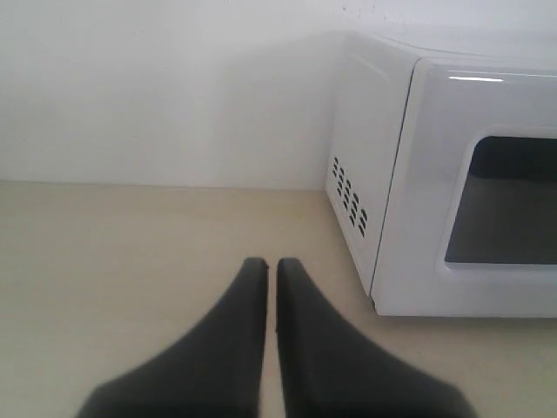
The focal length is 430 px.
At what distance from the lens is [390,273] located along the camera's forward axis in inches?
14.71

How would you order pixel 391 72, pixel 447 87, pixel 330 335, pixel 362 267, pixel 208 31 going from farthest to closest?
pixel 208 31, pixel 362 267, pixel 391 72, pixel 447 87, pixel 330 335

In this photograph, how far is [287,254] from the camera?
1.702ft

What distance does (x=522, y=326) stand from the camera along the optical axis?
1.373 ft

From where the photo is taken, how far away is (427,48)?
0.401 m

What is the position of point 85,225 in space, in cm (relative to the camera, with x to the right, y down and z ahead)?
(-25.1, 4.8, 56.7)

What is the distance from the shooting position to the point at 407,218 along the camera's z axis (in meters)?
0.355

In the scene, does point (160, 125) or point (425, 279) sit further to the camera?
point (160, 125)

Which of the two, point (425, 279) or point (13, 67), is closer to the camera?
point (425, 279)

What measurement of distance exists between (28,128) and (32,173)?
0.073 meters

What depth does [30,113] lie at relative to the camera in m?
0.625

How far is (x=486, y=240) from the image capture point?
0.385m

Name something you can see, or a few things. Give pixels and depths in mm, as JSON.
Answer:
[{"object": "microwave", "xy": [400, 174], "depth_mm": 346}]

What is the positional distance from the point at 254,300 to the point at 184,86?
56.7 centimetres

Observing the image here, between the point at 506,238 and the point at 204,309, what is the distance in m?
0.290

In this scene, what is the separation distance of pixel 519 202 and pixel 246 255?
291 mm

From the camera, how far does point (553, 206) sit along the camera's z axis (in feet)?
1.217

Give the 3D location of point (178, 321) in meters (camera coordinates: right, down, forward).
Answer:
(-0.093, 0.125, 0.408)
